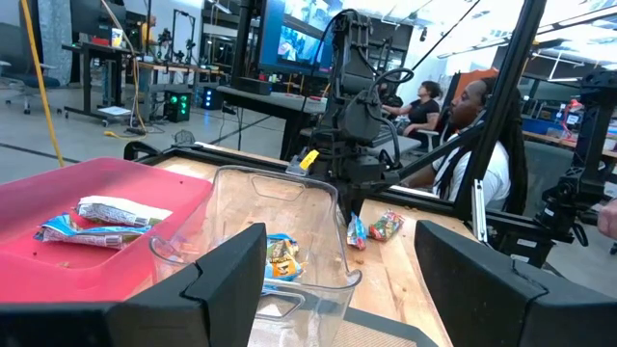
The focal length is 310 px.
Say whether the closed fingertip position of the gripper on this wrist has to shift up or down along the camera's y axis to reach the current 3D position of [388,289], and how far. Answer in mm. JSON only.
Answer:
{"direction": "down", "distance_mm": 132}

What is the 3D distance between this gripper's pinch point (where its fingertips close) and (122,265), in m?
0.266

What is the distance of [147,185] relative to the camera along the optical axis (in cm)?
48.6

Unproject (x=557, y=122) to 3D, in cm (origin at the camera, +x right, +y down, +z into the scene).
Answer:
(386.5, -84.5, 483.7)

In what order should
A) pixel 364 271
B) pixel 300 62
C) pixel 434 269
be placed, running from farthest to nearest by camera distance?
pixel 300 62, pixel 364 271, pixel 434 269

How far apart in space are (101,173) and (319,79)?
1.178 meters

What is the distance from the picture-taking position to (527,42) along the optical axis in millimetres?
664

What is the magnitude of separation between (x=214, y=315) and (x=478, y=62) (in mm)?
5894

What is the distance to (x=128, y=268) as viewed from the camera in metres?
0.302

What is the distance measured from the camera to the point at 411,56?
16.209ft

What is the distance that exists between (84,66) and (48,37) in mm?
926

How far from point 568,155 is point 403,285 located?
1410 mm

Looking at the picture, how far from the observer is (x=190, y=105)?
492.4 cm

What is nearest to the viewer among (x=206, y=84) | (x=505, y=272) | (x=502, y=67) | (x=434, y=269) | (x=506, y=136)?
(x=505, y=272)

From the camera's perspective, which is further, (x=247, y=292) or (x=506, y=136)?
(x=506, y=136)

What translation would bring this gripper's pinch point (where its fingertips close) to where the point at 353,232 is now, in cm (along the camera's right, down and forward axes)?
(6.0, 7.5, 41.3)

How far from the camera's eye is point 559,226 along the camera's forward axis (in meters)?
0.759

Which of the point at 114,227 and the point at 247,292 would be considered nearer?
the point at 247,292

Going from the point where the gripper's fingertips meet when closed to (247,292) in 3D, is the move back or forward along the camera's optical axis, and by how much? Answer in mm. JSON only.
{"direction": "back", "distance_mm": 27}

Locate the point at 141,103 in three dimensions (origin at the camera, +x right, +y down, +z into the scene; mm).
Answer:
(-2353, -1014, 4295)

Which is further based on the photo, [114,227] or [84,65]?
[84,65]

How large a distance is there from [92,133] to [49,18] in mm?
1774

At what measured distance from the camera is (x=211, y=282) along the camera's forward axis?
64mm

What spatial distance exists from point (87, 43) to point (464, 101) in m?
3.976

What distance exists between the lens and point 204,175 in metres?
0.679

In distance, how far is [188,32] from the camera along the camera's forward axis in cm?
502.9

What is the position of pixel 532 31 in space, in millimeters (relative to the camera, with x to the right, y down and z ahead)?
(473, -311, 659)
